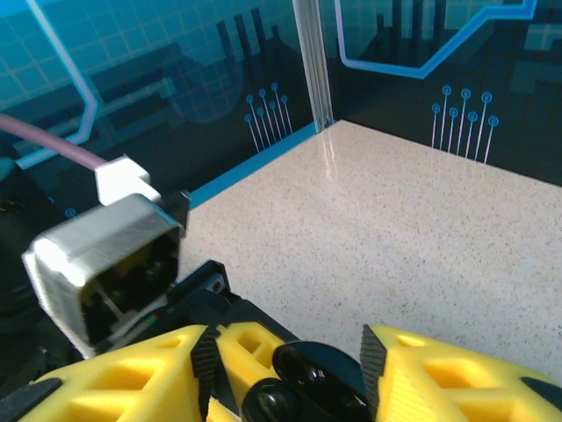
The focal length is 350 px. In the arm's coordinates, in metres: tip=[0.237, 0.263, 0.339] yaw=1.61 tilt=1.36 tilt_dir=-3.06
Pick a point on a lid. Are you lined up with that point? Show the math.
Lid: pixel (320, 374)
Where the gripper would land if lowered straight down: (312, 409)
Error right in the image ≈ 0.004 m
Error up in the image ≈ 0.012 m
Image right, in the arm's axes = (cos(yaw), sin(yaw)) = (cos(1.61), sin(1.61)) = (-0.039, 0.999)
Image up, in the arm's axes = (-sin(yaw), cos(yaw)) = (-0.999, -0.039)
Move = error right · image right + error up · image up = 0.004 · (-0.039, 0.999) + 0.012 · (-0.999, -0.039) = (-0.012, 0.004) m
New position = tip + move = (0.237, 0.263) + (-0.012, 0.004) = (0.225, 0.267) m
Distance to move = √((-0.012)² + 0.004²) = 0.013 m
Lined up (within 0.02 m)? 0.013 < 0.02, so yes
